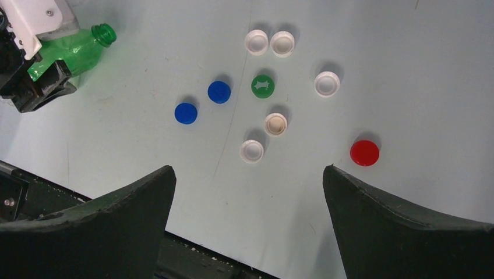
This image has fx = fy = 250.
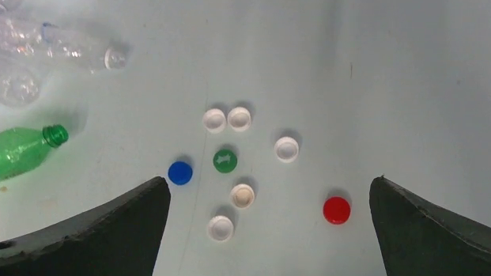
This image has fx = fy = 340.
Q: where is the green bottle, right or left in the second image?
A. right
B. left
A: B.
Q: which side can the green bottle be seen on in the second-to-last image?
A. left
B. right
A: A.
